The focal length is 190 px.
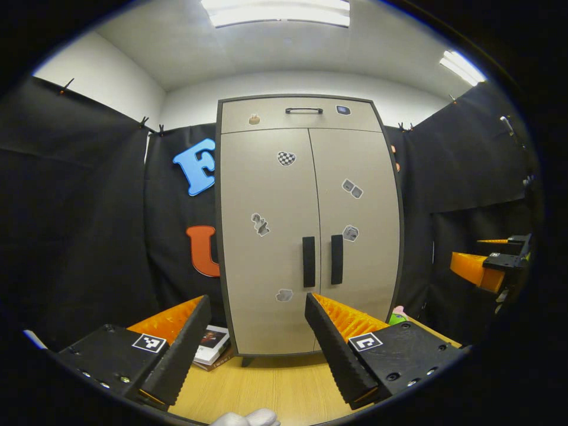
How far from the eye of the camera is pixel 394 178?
505mm

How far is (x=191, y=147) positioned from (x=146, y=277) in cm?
86.5

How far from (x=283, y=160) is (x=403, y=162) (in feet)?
3.03

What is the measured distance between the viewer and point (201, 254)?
90.3cm

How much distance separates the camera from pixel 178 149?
915 mm

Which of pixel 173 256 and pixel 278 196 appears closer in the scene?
pixel 278 196

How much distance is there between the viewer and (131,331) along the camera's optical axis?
2.26 inches

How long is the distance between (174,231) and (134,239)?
0.24 m

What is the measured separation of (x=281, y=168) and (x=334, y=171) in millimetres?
146

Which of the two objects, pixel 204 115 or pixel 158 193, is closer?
pixel 158 193

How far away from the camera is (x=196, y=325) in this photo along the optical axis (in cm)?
9.6

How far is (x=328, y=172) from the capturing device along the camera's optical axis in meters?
0.49

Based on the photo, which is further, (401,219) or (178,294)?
(178,294)

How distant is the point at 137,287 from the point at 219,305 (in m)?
0.48

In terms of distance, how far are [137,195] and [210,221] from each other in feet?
1.42

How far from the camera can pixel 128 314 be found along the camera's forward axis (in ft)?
1.69

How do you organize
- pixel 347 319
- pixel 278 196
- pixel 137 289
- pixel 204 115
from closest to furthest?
pixel 347 319, pixel 278 196, pixel 137 289, pixel 204 115

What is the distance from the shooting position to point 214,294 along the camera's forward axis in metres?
0.91

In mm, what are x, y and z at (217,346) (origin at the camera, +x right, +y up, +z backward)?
(-226, -560, -490)

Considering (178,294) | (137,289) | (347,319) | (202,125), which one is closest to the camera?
(347,319)

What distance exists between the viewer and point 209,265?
2.976ft

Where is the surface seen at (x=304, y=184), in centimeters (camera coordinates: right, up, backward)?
(5.4, 8.4, -47.8)

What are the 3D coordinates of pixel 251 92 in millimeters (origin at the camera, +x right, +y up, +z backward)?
(-245, 1178, -1274)
